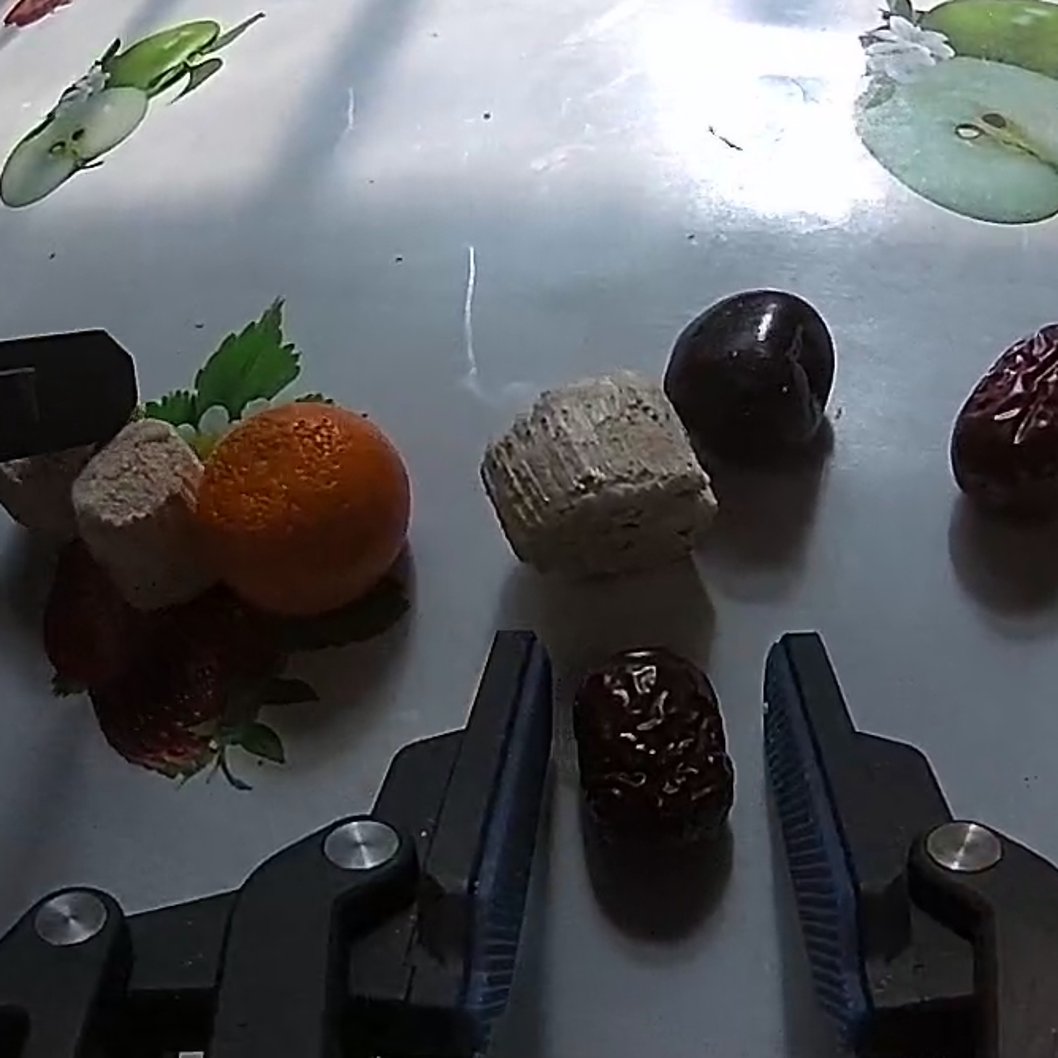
Operator: If the dark wrinkled date and the held cube at (138, 525) were packed into a tray keeping their left-to-right order from the photo, which end would the dark wrinkled date go in, right or left?
Robot: right
Operator: If this image were a map with north pointing up, which of the dark wrinkled date or the held cube at (138, 525) would lie further north?
Robot: the held cube
Operator: If someone blew on the held cube at (138, 525) from the side facing the middle of the photo, which way would it drift in the image, left or right?
Robot: left
Operator: In pixel coordinates with the origin at the top-left and y increasing downward, which has the smaller y value: the held cube at (138, 525) or the dark wrinkled date?
Robot: the held cube
